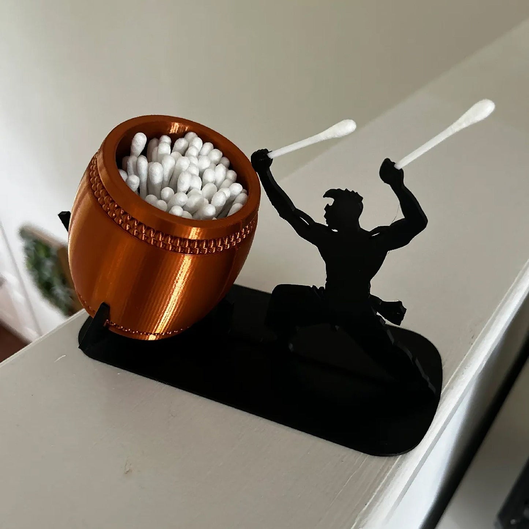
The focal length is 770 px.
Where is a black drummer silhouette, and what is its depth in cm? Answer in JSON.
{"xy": [348, 272], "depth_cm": 35.6}
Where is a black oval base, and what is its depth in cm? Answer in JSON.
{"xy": [286, 375], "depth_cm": 37.2}
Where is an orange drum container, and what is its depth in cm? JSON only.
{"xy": [154, 241], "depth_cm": 33.4}
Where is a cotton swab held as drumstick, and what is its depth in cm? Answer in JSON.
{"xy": [454, 128], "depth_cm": 31.9}
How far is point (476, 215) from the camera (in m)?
0.477
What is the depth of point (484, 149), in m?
0.549
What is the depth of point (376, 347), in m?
0.362
